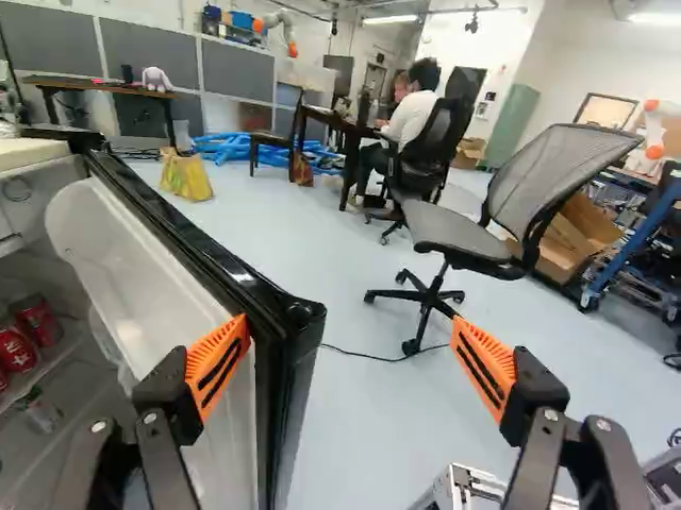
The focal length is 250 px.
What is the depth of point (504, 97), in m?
5.104
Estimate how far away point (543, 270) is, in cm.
204.5
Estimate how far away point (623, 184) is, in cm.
293.8
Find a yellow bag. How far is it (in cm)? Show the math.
Pixel: (186, 177)
Edges: (160, 173), (208, 176)
Size in pixels = sqrt((208 - 160)^2 + (176 - 173)^2) = 48 px
Physical size ≈ 40.9 cm
Distance = focal length * physical size / size in pixels = 250 * 40.9 / 48 = 213.0 cm
